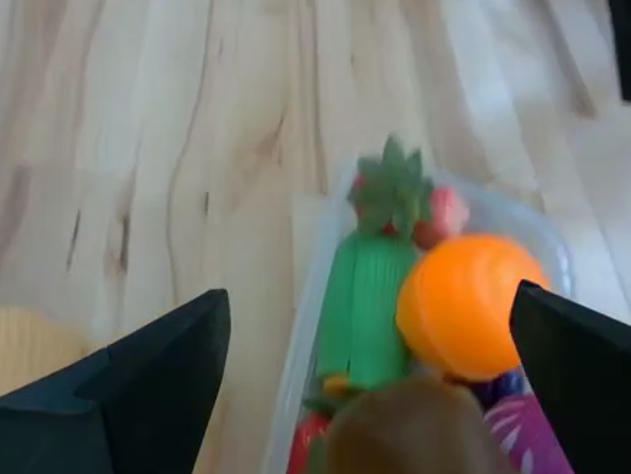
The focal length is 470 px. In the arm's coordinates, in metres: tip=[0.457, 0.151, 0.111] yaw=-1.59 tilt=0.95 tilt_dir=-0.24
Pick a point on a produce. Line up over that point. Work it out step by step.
Produce: at (360, 346)
Where the gripper would land: (276, 404)
Offset right in the picture ~ 0.021 m
Offset up in the picture ~ 0.012 m
Picture right, in the arm's axes = (cos(yaw), sin(yaw)) = (cos(-1.59), sin(-1.59)) = (-0.019, -1.000)
Picture up, in the arm's axes = (-sin(yaw), cos(yaw)) = (1.000, -0.019)
Move = offset right * picture right + offset up * picture up = 0.021 * (-0.019, -1.000) + 0.012 * (1.000, -0.019) = (0.012, -0.021) m
New position = tip + move = (0.457, 0.151) + (0.012, -0.021) = (0.469, 0.130) m
Distance to move = sqrt(0.012**2 + (-0.021)**2) = 0.024 m
Lined up to begin with (within 0.02 m)? 0.024 >= 0.02, so no
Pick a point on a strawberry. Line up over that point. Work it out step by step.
Strawberry: at (446, 200)
Where the gripper would land: (276, 404)
Offset right in the picture ~ 0.062 m
Offset up in the picture ~ 0.080 m
Picture right, in the arm's axes = (cos(yaw), sin(yaw)) = (cos(-1.59), sin(-1.59)) = (-0.019, -1.000)
Picture up, in the arm's axes = (-sin(yaw), cos(yaw)) = (1.000, -0.019)
Move = offset right * picture right + offset up * picture up = 0.062 * (-0.019, -1.000) + 0.080 * (1.000, -0.019) = (0.079, -0.064) m
New position = tip + move = (0.457, 0.151) + (0.079, -0.064) = (0.536, 0.087) m
Distance to move = sqrt(0.079**2 + (-0.064)**2) = 0.102 m
Lined up to begin with (within 0.02 m)? 0.102 >= 0.02, so no
